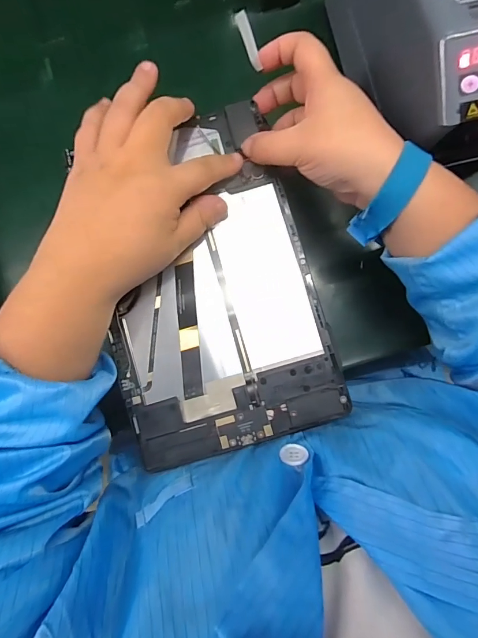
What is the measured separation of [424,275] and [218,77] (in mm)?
280

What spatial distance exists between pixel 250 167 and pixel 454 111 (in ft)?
0.435

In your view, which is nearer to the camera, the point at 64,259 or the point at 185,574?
the point at 185,574

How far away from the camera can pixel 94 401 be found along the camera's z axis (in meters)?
0.232

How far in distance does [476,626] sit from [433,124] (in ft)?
0.885

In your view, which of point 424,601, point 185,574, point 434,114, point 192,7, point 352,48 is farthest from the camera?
point 192,7

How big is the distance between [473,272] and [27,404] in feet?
0.886

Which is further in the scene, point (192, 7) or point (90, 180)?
point (192, 7)

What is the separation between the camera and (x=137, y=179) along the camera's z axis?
230 millimetres

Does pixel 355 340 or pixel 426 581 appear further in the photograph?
pixel 355 340

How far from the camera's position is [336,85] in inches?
9.57

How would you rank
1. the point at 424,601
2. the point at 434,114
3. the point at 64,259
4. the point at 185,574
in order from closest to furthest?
the point at 424,601, the point at 185,574, the point at 64,259, the point at 434,114

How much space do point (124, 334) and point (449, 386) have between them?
244 mm

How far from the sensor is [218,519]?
214mm

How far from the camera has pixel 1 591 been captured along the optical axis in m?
0.191

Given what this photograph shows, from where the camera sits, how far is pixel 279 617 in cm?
16.3

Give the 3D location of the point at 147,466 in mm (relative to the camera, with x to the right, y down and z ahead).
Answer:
(-63, 102, 265)

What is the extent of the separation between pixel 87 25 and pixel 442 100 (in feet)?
1.165

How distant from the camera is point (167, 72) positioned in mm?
376

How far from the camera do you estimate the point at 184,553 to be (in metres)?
0.196

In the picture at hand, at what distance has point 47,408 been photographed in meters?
0.208

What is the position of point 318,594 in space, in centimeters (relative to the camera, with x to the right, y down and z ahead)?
(3.7, 12.8, 17.8)

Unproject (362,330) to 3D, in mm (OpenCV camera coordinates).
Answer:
(115, 11, 356)
